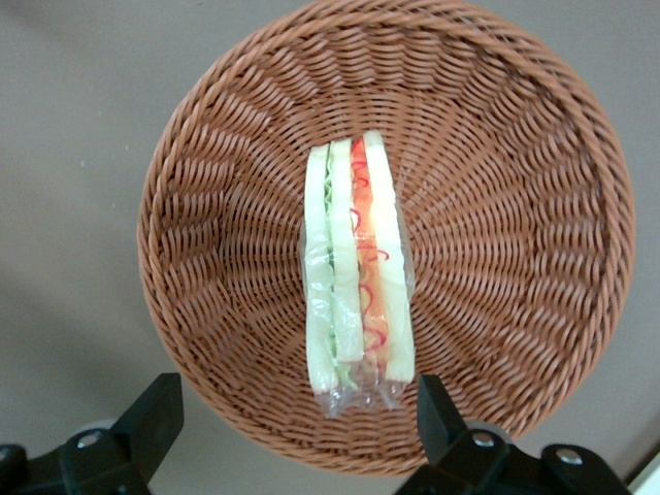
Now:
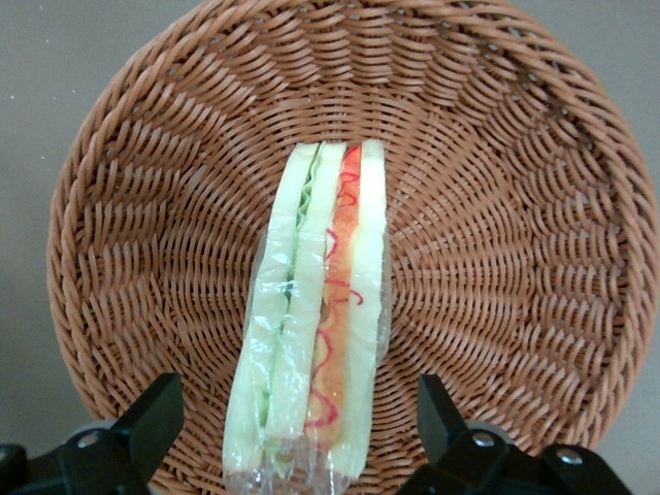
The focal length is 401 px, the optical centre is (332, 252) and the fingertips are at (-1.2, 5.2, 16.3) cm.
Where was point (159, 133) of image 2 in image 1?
[203, 165]
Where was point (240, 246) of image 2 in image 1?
[283, 241]
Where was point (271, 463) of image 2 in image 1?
[346, 381]
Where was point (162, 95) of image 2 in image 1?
[201, 135]
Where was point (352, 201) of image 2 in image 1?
[365, 183]
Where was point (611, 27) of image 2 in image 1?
out of view
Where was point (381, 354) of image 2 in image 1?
[411, 292]
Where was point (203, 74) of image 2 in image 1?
[228, 111]
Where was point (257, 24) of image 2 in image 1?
[262, 63]
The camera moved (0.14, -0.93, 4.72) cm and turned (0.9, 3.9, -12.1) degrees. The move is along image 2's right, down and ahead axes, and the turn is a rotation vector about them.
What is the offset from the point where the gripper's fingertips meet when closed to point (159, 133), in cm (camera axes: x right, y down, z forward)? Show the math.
In image 1: (203, 165)
Lens distortion: small
Without the rotation = (203, 165) rotated by (-0.9, -3.9, 12.1) degrees = (194, 141)
Parallax in x = 194 - 159 = 35 px
Pixels from centre = 194 - 332 = -138 px
Depth = (focal length · move right - pixels from centre · move ahead) / parallax = (401 · 0.14 - (-138) · 4.72) / 35 = (56.14 - (-651.36)) / 35 = 707.5 / 35 = 20.2 cm
Right of the camera = (x - centre x) · depth / focal length = (159 - 332) · 20.2 / 401 = -8.7 cm
Down from the camera = (y - centre y) · depth / focal length = (133 - 252) · 20.2 / 401 = -6.0 cm
Offset = (right, down, depth) - fingertips = (-8.7, -6.0, 20.2) - (-1.2, 5.2, 16.3) = (-7.5, -11.2, 3.9) cm
Between the fingers? no
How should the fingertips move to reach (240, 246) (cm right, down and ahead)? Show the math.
In image 1: (283, 241)
Lens distortion: small
Without the rotation = (283, 241) rotated by (-0.9, -3.9, 12.1) degrees = (258, 234)
Parallax in x = 258 - 240 = 18 px
Pixels from centre = 258 - 332 = -74 px
Depth = (focal length · move right - pixels from centre · move ahead) / parallax = (401 · 0.14 - (-74) · 4.72) / 18 = (56.14 - (-349.28)) / 18 = 405.42 / 18 = 22.5 cm
Right of the camera = (x - centre x) · depth / focal length = (240 - 332) · 22.5 / 401 = -5.2 cm
Down from the camera = (y - centre y) · depth / focal length = (246 - 252) · 22.5 / 401 = -0.3 cm
Offset = (right, down, depth) - fingertips = (-5.2, -0.3, 22.5) - (-1.2, 5.2, 16.3) = (-4.0, -5.5, 6.2) cm
Between the fingers? no
